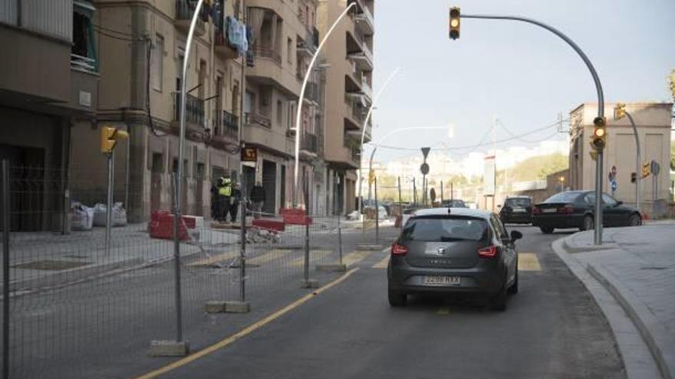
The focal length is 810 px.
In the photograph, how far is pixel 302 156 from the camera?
172 ft

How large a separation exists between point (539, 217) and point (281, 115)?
877 inches

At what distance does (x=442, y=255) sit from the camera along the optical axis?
1136cm

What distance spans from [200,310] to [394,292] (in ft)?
9.14

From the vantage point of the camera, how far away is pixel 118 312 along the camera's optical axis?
36.6 feet

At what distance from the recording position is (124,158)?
93.7 feet

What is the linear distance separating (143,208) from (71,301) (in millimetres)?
3270

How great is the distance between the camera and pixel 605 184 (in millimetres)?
60156

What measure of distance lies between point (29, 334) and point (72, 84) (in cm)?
1403

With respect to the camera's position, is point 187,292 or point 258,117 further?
point 258,117

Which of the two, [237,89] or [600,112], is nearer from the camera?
[600,112]

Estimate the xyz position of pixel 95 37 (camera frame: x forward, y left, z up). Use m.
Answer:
(26.92, 8.09, 5.10)

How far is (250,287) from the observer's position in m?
14.2

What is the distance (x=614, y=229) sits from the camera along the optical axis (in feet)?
88.4

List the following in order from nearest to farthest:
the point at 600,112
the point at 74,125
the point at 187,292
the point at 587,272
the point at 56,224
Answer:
the point at 56,224, the point at 187,292, the point at 587,272, the point at 600,112, the point at 74,125

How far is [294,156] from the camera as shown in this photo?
166 feet

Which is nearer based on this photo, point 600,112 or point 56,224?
point 56,224

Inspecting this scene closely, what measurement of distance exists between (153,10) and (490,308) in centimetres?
2146

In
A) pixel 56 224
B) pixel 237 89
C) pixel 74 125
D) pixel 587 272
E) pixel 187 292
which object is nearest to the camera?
pixel 56 224

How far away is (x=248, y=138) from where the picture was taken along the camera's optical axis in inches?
1624

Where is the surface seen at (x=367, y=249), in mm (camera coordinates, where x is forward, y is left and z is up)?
(22719, -855, -1688)

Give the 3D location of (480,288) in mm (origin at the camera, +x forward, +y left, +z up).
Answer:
(11117, -1975, -1366)

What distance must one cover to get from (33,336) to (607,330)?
6794 mm
